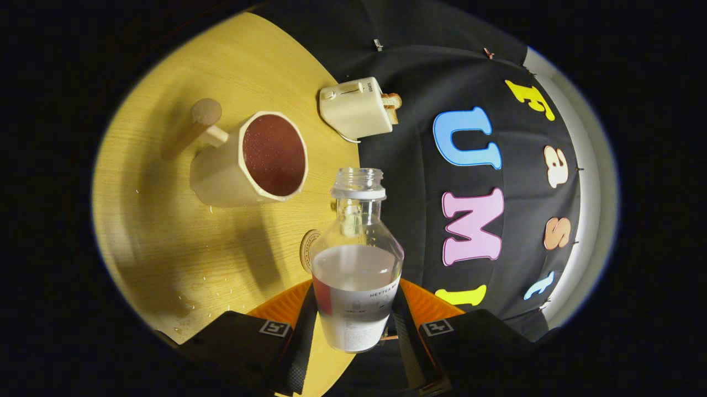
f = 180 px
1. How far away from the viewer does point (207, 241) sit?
about 5.1 in
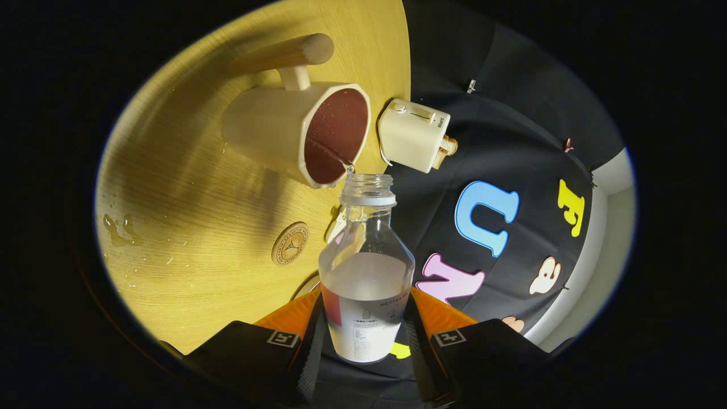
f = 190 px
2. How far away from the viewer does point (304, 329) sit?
about 3.0 in
